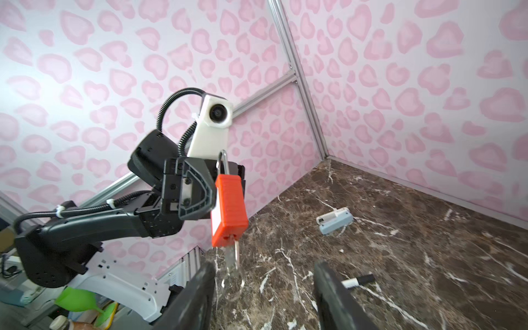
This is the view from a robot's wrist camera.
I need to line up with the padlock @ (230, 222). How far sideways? 2.2 centimetres to the left.
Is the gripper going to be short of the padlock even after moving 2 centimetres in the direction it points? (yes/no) Yes.
